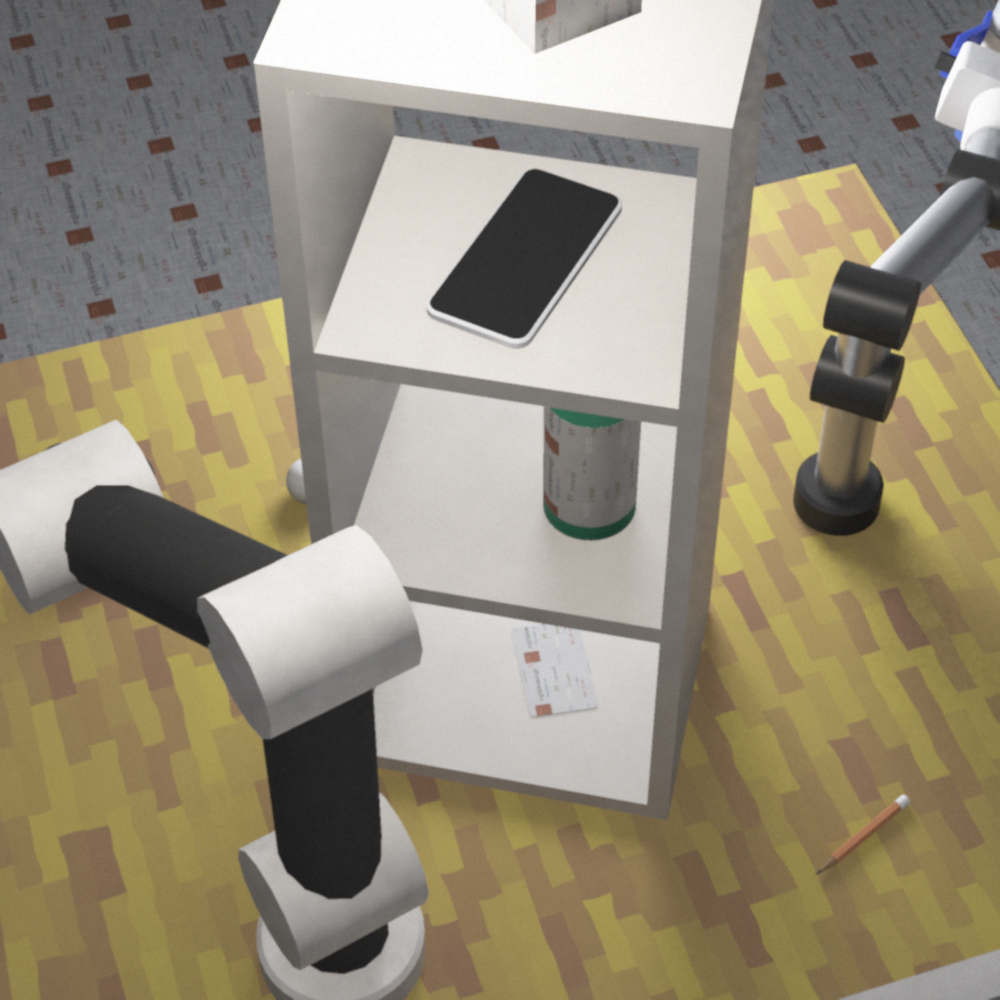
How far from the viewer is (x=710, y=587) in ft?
5.829

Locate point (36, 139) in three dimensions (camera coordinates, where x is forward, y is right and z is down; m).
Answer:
(3.302, -0.683, -0.532)

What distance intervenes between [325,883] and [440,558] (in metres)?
0.237

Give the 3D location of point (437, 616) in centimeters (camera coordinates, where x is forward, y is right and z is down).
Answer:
(179.5, -5.0, 9.3)

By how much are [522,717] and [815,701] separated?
232 mm

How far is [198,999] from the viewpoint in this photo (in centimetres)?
160.0

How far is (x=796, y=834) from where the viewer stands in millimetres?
1683

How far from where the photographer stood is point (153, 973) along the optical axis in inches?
63.53

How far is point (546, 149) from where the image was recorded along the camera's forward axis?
327.9 cm

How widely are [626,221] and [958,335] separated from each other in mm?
658

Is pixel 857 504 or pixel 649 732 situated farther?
pixel 857 504

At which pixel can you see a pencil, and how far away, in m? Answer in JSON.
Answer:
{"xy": [865, 832], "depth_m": 1.674}

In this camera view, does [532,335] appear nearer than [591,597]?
Yes

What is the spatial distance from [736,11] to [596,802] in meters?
0.685

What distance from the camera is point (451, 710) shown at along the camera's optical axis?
1737 millimetres

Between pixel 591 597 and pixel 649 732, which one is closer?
pixel 591 597

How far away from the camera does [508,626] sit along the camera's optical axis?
1.788 metres

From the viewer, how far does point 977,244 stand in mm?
3145
